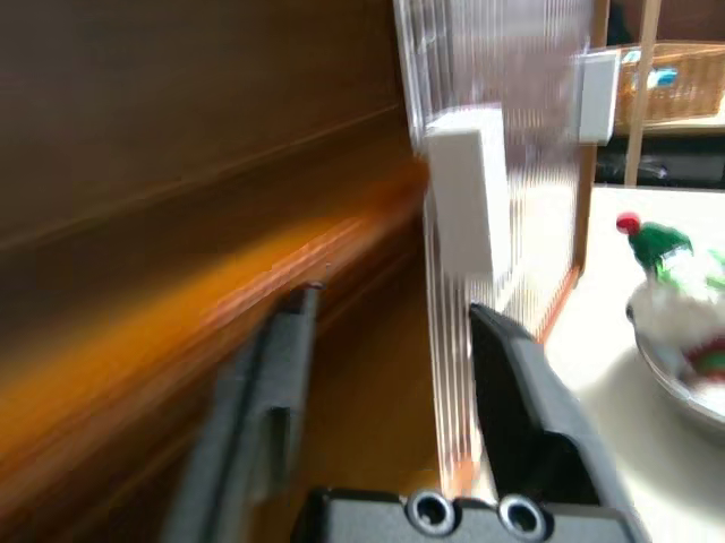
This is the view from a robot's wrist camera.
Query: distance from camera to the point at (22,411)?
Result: approximately 2.8 inches
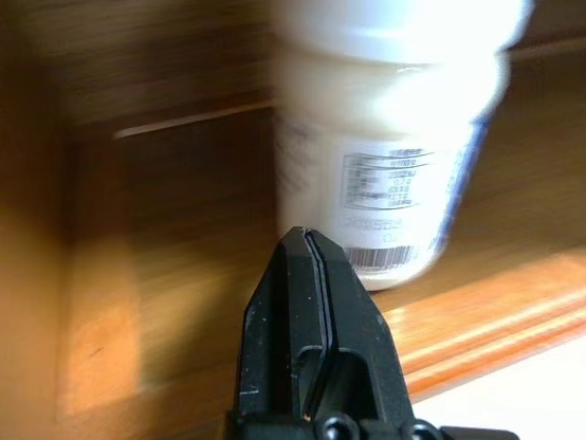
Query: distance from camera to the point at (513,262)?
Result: approximately 6.1 inches
